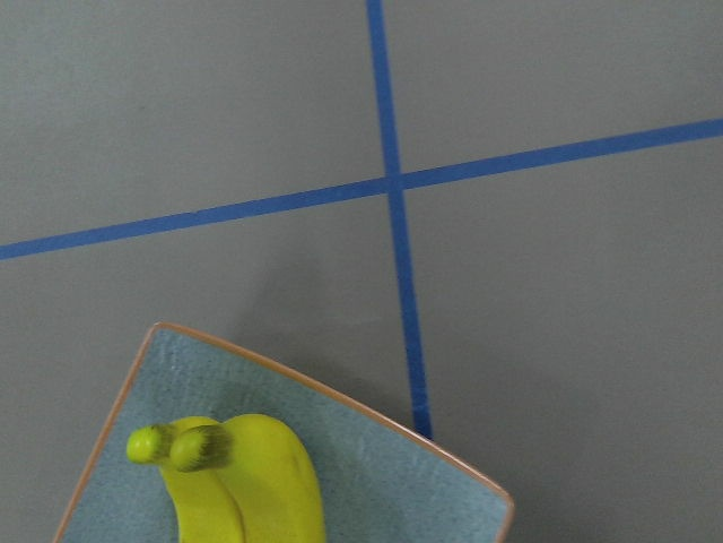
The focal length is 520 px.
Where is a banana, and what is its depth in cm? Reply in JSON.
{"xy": [254, 453], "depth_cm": 23.6}
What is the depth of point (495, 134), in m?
0.321
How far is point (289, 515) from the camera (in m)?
0.252
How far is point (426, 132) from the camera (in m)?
0.328
